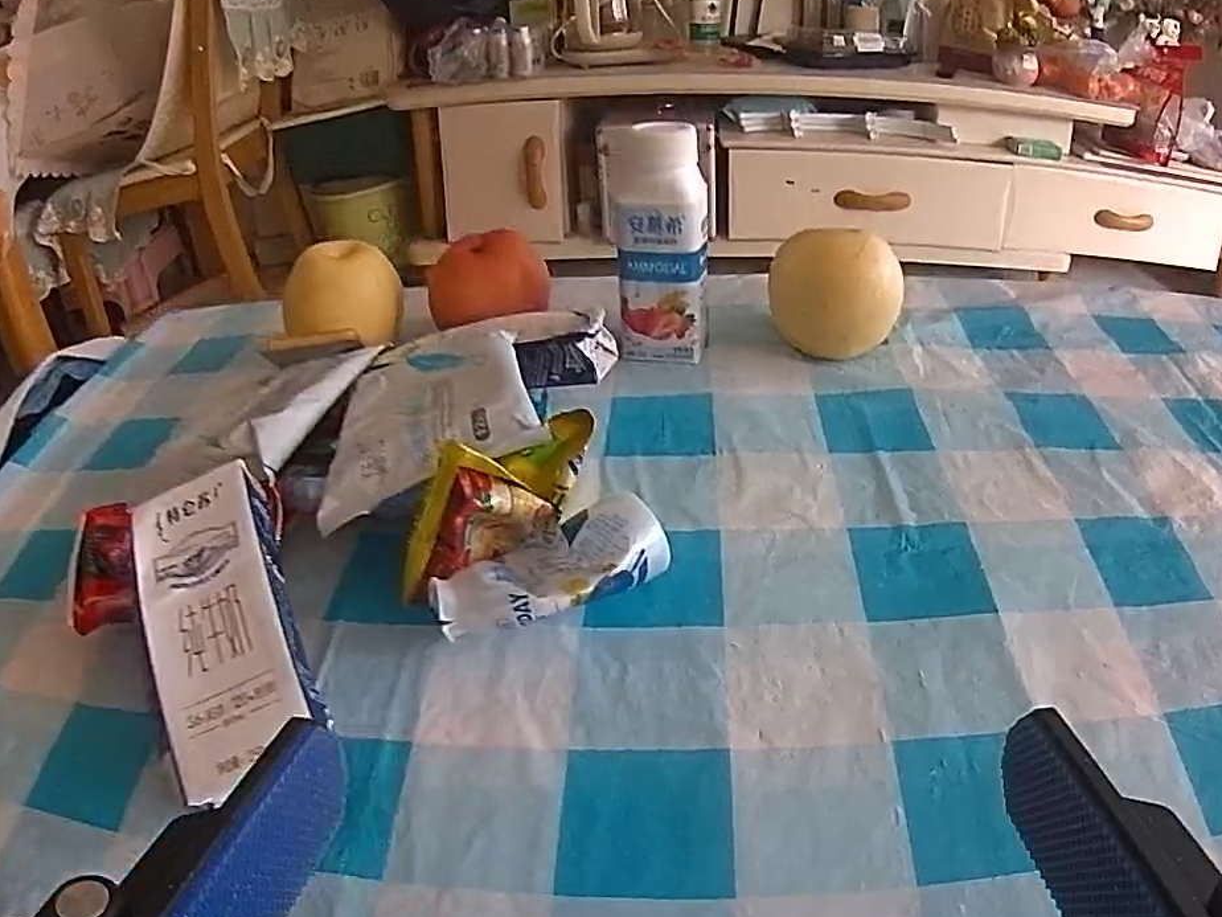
Is the white yogurt drink bottle's width under 4.8 inches?
yes
If you stretched a string from the white yogurt drink bottle at (648, 160) straight to the apple at (340, 286), how long would it be?
Approximately 7.9 inches.
I'd like the distance from the camera to the apple at (340, 286).
The depth is 17.8 inches.
